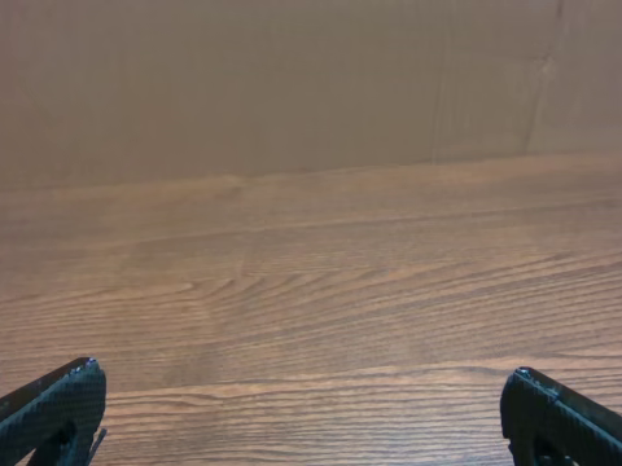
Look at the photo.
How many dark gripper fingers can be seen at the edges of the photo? Two gripper fingers
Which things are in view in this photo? Wood-grain surface, plain brown backdrop, two dark gripper fingers
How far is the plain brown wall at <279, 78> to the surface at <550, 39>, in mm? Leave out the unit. 359
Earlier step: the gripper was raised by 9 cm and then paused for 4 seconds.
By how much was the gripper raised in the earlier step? The gripper was raised by 9 cm.
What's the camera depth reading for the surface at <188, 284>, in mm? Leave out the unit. 406
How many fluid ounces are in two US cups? 16 fluid ounces
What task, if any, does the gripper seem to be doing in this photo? No clear task is under way, as the gripper is just open over a bare wooden surface.
